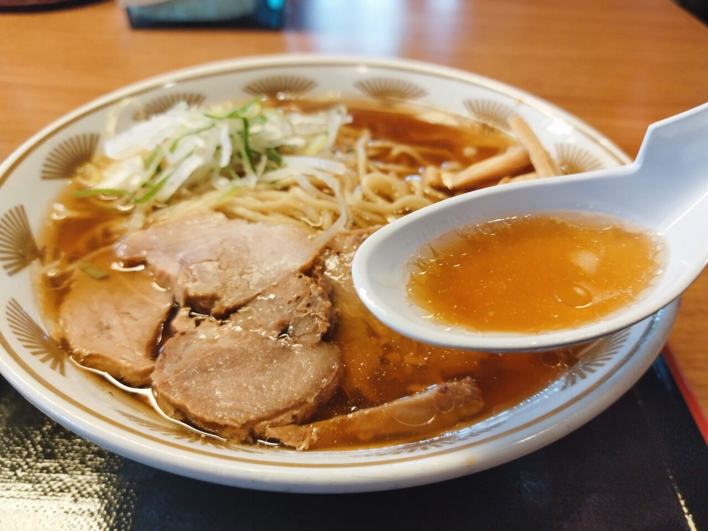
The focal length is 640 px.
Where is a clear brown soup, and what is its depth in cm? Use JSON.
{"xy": [355, 326], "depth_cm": 17.5}
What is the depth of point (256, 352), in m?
0.16
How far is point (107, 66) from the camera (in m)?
0.31
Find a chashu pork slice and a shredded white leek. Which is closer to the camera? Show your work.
Chashu pork slice: pixel (389, 418), depth ≈ 15.2 cm
Shredded white leek: pixel (210, 151), depth ≈ 22.1 cm
Depths: 15.2 < 22.1
Answer: chashu pork slice
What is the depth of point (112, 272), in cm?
19.0
